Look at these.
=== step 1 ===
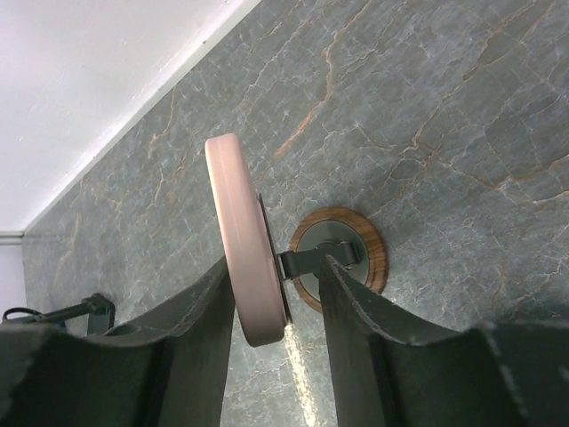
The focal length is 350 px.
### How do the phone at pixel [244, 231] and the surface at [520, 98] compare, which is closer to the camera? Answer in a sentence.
It looks like the phone at pixel [244, 231] is nearer.

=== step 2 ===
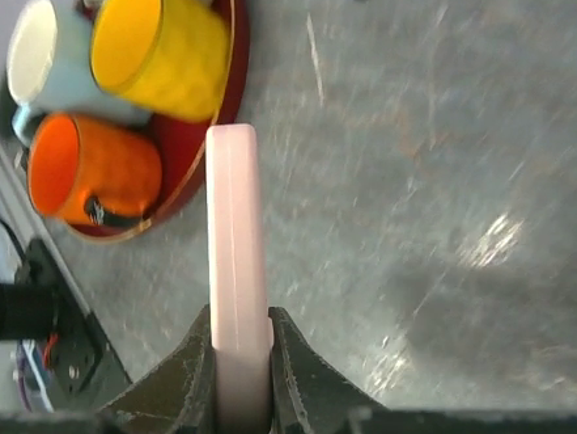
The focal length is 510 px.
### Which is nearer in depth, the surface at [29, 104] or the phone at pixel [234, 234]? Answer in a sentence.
The phone at pixel [234, 234] is closer to the camera.

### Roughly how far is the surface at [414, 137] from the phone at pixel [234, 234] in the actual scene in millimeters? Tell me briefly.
roughly 226 mm

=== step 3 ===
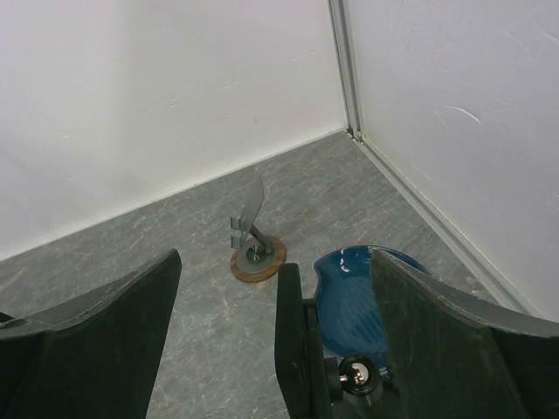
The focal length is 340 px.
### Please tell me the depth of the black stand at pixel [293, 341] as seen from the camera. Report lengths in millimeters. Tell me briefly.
175 mm from the camera.

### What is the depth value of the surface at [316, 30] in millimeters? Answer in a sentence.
It's roughly 672 mm from the lens.

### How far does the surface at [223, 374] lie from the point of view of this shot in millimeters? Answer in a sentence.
I'd say 430 mm.

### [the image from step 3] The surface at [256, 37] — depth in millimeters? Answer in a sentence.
Its depth is about 654 mm.

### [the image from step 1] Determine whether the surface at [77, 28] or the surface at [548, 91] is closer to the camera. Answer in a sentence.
That's the surface at [548, 91].

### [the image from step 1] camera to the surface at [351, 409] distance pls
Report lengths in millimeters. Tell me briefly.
Close to 79 mm.

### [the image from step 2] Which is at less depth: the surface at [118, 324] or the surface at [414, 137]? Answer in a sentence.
The surface at [414, 137] is closer to the camera.

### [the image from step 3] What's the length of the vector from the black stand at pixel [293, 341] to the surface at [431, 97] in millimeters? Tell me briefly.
Somewhere around 431 mm.

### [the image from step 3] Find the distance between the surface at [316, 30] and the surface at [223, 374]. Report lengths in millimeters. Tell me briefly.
Looks like 631 mm.

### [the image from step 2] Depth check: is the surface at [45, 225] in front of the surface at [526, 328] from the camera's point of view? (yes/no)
no

